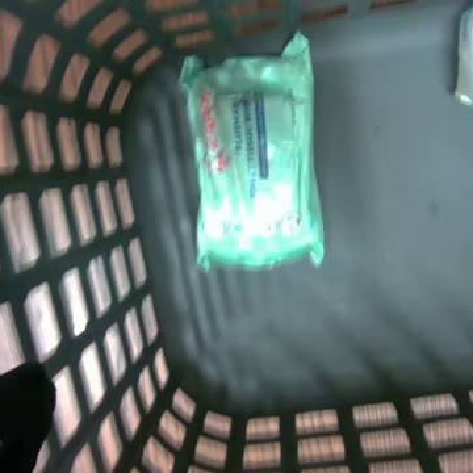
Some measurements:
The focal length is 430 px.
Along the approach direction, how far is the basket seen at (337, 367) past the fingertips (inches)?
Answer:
5.7 inches
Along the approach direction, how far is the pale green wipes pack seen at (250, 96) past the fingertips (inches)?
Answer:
6.8 inches
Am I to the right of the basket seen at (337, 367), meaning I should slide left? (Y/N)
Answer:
N
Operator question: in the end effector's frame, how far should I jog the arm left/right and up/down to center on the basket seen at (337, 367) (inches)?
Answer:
right by 2.0 inches / down by 5.1 inches
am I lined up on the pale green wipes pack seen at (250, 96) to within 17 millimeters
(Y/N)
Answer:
N
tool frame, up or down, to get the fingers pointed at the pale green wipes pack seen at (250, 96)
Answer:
up
